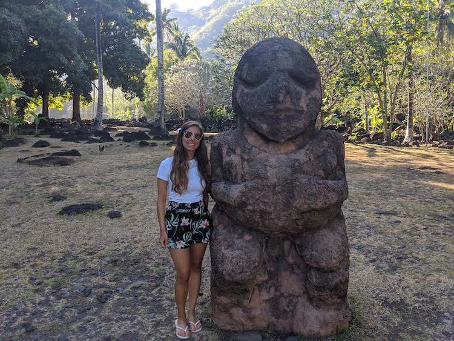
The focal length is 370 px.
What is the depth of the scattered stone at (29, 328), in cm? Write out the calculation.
Edges: (22, 327), (35, 327)
True size ≈ 11.4 cm
Size in the image = 35 - 22 = 13 px
Depth = focal length × true size / size in the image = 370 × 11.4 / 13 = 324.5 cm
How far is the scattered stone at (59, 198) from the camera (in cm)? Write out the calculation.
Edges: (50, 198), (66, 198)
True size ≈ 30.8 cm
Size in the image = 66 - 50 = 16 px
Depth = focal length × true size / size in the image = 370 × 30.8 / 16 = 712.2 cm
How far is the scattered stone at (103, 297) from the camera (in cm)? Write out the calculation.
Edges: (96, 297), (109, 297)
True size ≈ 13.9 cm
Size in the image = 109 - 96 = 13 px
Depth = focal length × true size / size in the image = 370 × 13.9 / 13 = 395.6 cm
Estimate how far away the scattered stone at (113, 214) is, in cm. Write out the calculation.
Edges: (106, 215), (121, 213)
True size ≈ 25.3 cm
Size in the image = √((121 - 106)² + (215 - 213)²) = 15 px
Depth = focal length × true size / size in the image = 370 × 25.3 / 15 = 624.1 cm
